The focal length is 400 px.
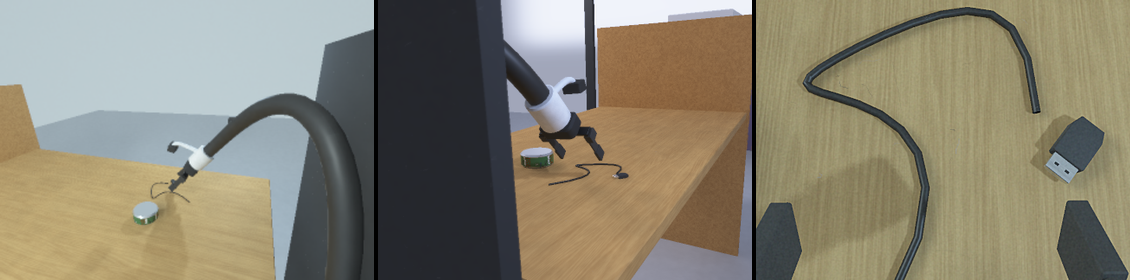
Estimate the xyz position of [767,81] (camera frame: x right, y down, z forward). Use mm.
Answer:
(-87, -29, 195)

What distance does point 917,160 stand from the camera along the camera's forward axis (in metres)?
0.190

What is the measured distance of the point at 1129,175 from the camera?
0.204 m

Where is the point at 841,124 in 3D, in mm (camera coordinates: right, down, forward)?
(-50, -7, 194)

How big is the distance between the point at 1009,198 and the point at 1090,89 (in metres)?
0.074

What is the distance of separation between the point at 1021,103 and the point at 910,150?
0.063m

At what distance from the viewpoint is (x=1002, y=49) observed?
0.213m

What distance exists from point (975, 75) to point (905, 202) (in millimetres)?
75

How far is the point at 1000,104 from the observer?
205 mm

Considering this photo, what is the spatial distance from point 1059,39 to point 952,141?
0.083 m

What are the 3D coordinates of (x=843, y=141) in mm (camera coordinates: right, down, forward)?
(-49, 1, 192)

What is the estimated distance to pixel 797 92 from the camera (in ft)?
0.642

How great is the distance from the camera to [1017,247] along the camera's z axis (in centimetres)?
18.9

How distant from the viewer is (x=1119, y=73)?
217 millimetres

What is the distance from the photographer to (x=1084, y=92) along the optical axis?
0.696ft

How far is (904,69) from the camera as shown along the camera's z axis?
20.4cm
